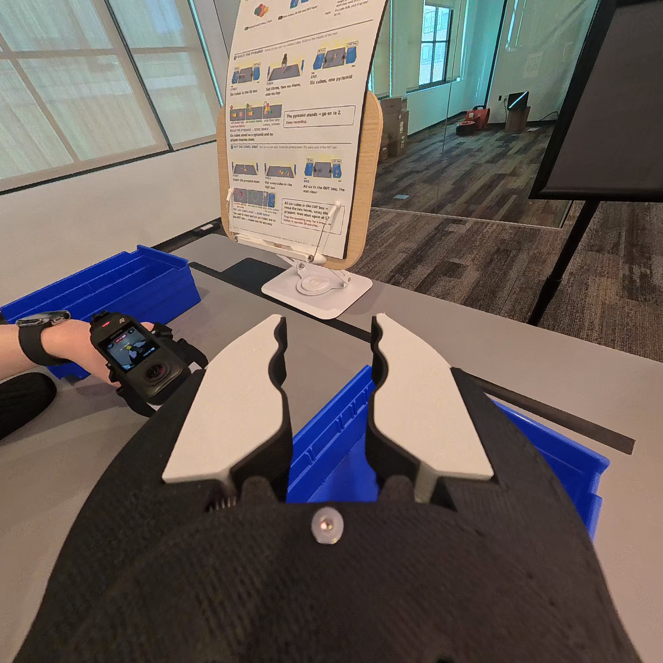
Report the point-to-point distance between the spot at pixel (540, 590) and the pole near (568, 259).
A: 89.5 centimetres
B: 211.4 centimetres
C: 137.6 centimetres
A
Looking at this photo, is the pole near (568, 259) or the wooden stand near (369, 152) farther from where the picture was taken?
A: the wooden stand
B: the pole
B
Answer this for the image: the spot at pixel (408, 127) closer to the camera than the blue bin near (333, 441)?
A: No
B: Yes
A
